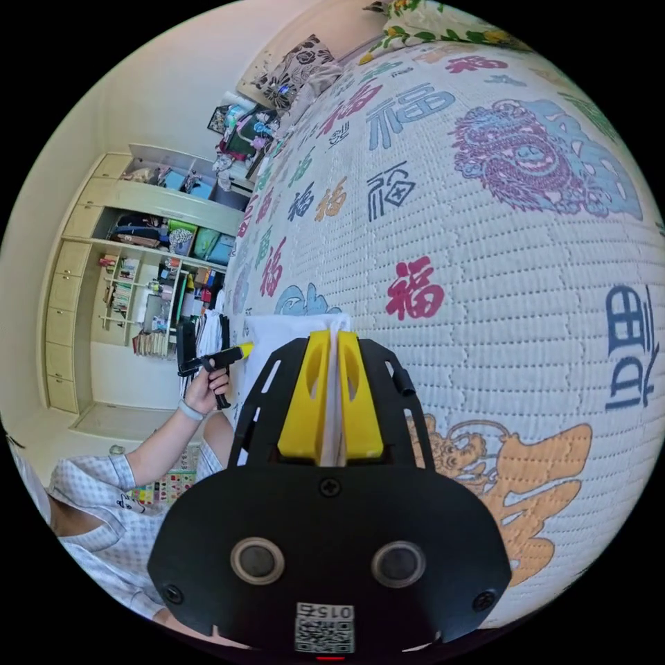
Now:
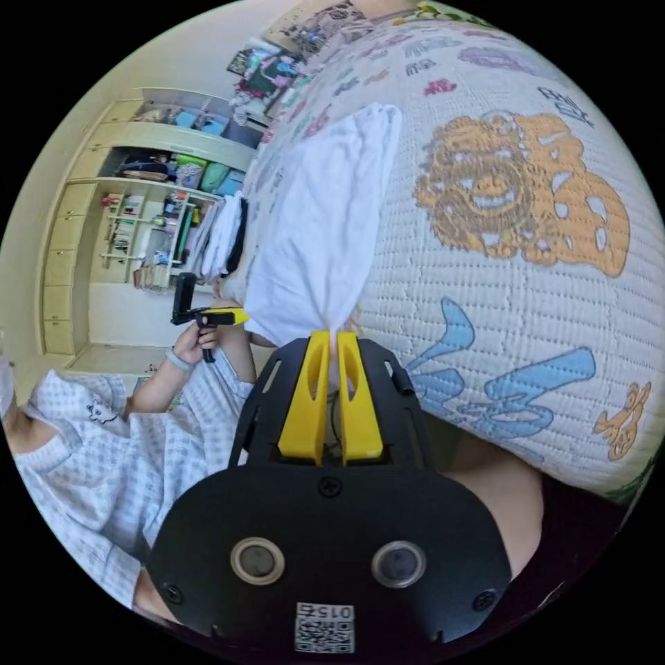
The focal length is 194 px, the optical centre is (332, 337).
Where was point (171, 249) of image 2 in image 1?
[168, 317]
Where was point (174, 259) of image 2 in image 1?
[172, 327]
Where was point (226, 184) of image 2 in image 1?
[218, 250]
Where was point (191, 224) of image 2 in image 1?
[186, 291]
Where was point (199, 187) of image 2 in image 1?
[192, 253]
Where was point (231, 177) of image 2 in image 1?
[222, 242]
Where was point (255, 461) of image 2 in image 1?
on the gripper
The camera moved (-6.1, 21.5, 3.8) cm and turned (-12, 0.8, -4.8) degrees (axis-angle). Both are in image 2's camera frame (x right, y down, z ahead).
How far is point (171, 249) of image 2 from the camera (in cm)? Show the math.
Same point in image 1: (168, 317)
Lens distortion: too large to triangulate
Estimated depth ≈ 146.3 cm
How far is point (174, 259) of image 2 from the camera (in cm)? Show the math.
Same point in image 1: (172, 327)
Lens distortion: too large to triangulate
Estimated depth ≈ 154.4 cm
